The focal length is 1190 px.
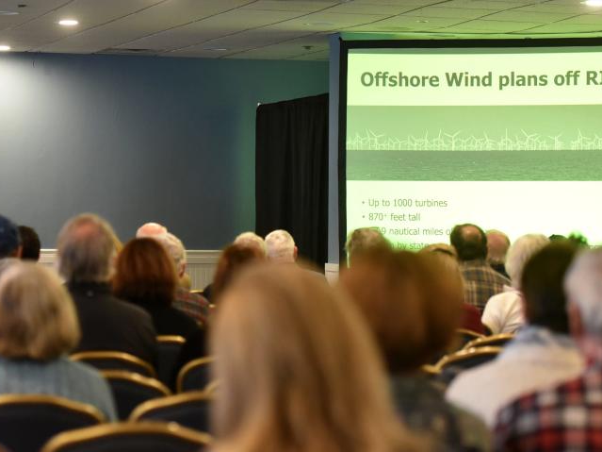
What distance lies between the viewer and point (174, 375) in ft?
14.6

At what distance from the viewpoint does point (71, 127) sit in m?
13.1

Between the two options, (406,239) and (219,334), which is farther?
(406,239)

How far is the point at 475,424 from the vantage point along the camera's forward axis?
7.14 feet

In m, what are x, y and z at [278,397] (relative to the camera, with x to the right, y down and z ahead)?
(-0.03, 0.22, 1.50)

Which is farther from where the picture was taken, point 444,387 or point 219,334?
point 444,387

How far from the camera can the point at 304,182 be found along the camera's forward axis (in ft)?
43.9

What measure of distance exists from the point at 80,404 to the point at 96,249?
161 cm

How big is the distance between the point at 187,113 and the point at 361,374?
481 inches

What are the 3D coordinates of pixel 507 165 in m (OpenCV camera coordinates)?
(1.96, -0.57, 11.37)

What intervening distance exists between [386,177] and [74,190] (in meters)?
3.80

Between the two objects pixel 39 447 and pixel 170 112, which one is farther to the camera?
pixel 170 112

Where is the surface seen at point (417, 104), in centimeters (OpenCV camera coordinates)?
(111, -115, 1133)

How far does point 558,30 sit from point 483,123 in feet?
3.68

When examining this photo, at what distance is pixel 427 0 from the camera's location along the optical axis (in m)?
9.47

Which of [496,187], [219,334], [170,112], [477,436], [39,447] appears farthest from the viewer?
[170,112]

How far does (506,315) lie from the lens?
18.8 feet

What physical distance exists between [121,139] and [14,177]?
1.26 meters

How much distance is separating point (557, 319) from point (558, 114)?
8.68 meters

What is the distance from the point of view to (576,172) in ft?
37.1

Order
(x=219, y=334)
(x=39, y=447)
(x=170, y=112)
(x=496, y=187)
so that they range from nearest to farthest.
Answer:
1. (x=219, y=334)
2. (x=39, y=447)
3. (x=496, y=187)
4. (x=170, y=112)

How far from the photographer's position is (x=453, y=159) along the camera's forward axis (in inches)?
450

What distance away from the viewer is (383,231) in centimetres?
1132
